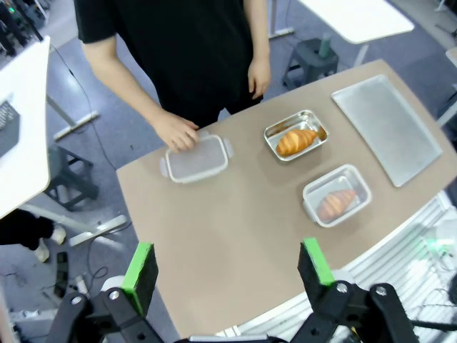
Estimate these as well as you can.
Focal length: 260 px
check: width of the pan < 16 cm?
yes
Along the viewing direction, how far away is the lid? (in cm) Just the number.
79
How far is the lid at pixel (197, 158) from the container at pixel (360, 186)? (in cm) Just the number.
50
